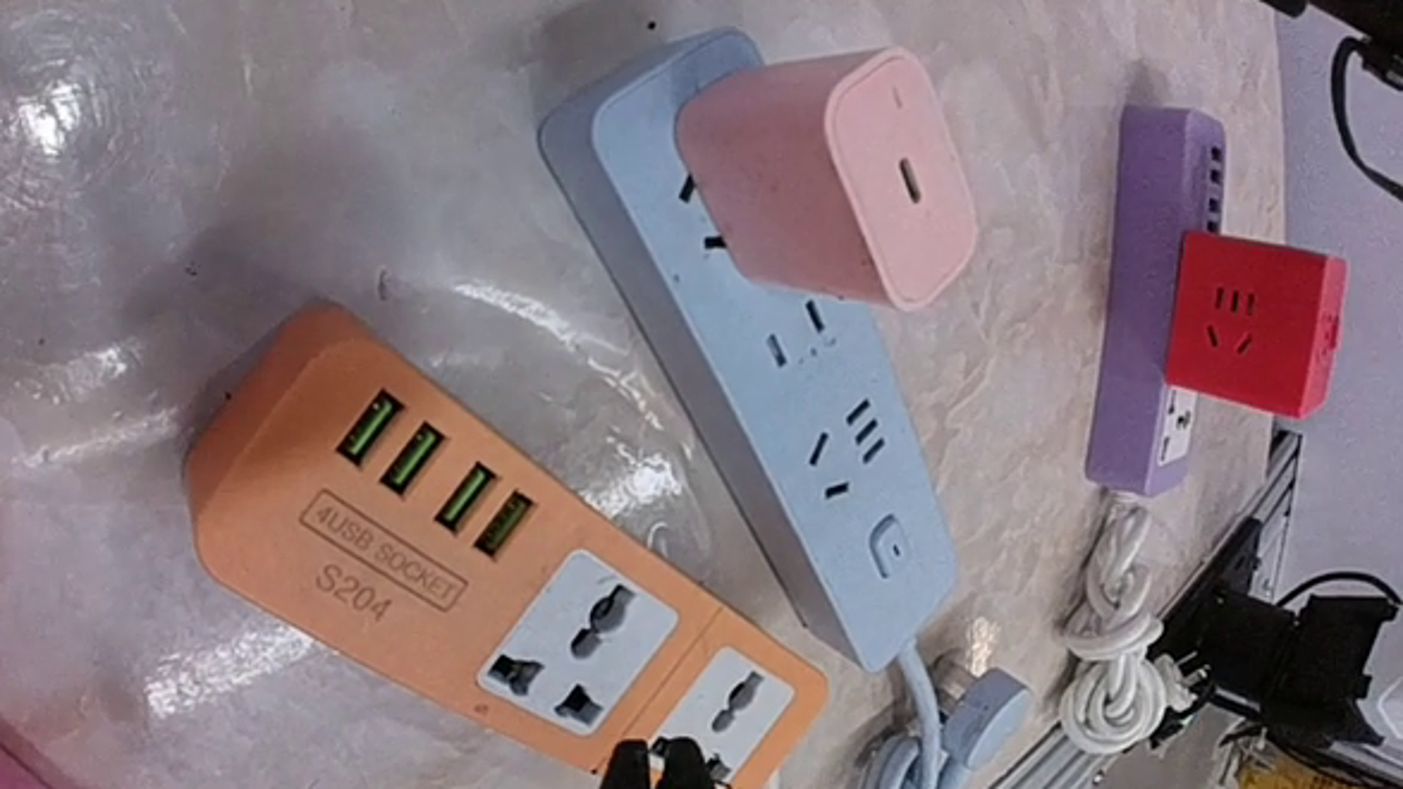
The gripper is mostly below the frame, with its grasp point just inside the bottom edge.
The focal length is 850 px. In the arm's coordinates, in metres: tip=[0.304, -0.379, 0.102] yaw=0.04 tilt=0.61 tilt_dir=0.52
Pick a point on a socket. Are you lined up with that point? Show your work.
Socket: pixel (366, 512)
Where the gripper would land if lowered vertically: (467, 586)
Offset right in the image ≈ -0.016 m
Offset up in the image ≈ 0.018 m
Image right, in the arm's axes = (cos(yaw), sin(yaw)) = (cos(0.04), sin(0.04)) = (0.999, 0.040)
Image up, in the arm's axes = (-sin(yaw), cos(yaw)) = (-0.040, 0.999)
Move = offset right · image right + offset up · image up = -0.016 · (0.999, 0.040) + 0.018 · (-0.040, 0.999) = (-0.017, 0.017) m
Goal = tip + move = (0.304, -0.379) + (-0.017, 0.017) = (0.287, -0.362) m
Length of the move = √((-0.017)² + 0.017²) = 0.024 m
Lined up (within 0.02 m)? 0.024 ≥ 0.02, so no
